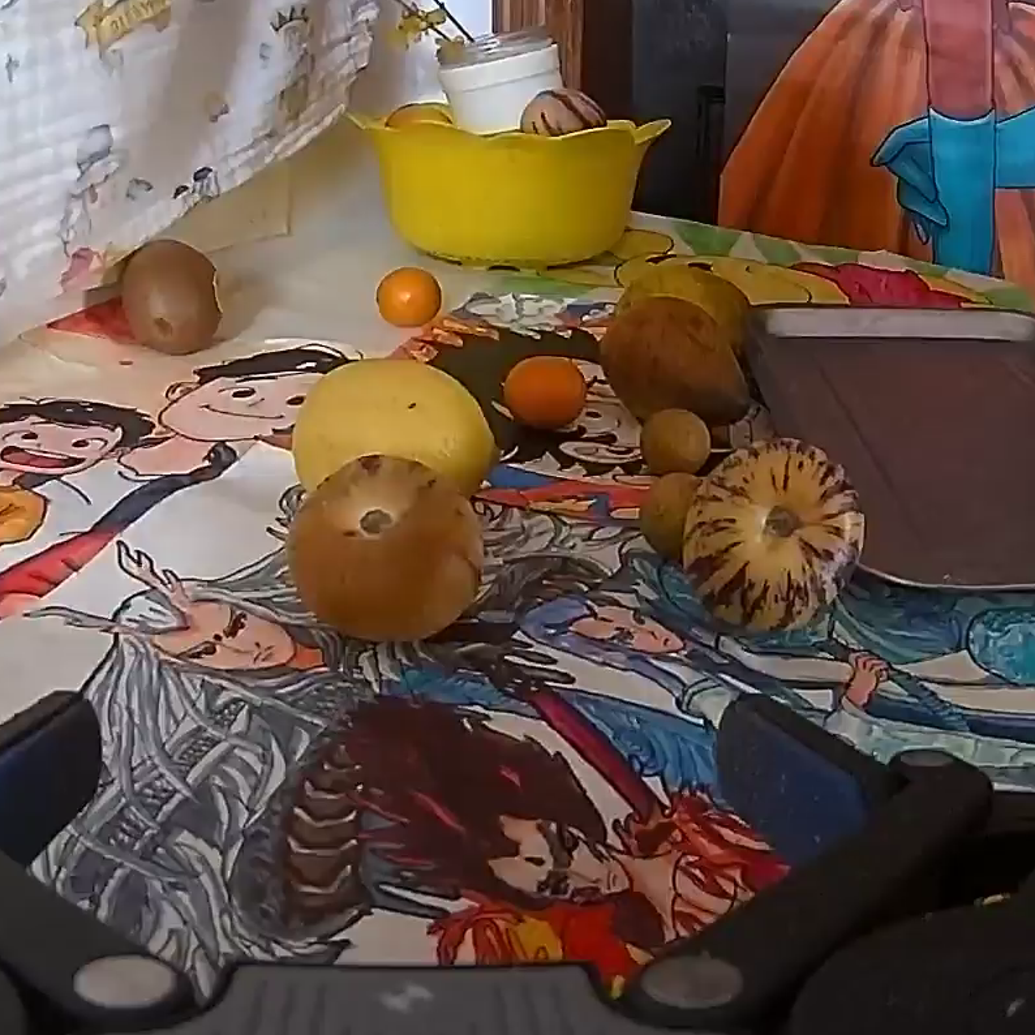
Operator: Sweeping your eyes across this photo in one direction, from which side, right or left, should you start so that the kiwi is seen before the brown round fruit at (386, 545)? Format: JSON
Robot: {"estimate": "left"}
Operator: In a photo editor, should I drag the striped fruit at (562, 114) left or right to bring it horizontally closer to the brown round fruit at (386, 545)? Format: JSON
Robot: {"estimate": "left"}
Operator: For the metal tray at (1014, 460) to come late in a sideways sweep across the picture, which side should the sweep start on, right or left? Format: JSON
Robot: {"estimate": "left"}
Operator: Should I tell a person facing the camera to turn to their right from the white jar to find the striped melon? Format: JSON
Robot: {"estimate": "no"}
Operator: Cropping slivers off the image's lower edge, which object is lost sooner, the kiwi or the striped fruit at (562, 114)? Format: JSON
Robot: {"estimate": "the kiwi"}
Operator: To make space for a caption beside the kiwi, away from the striped melon, should the image be padded on the left or right edge? Format: JSON
Robot: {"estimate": "left"}
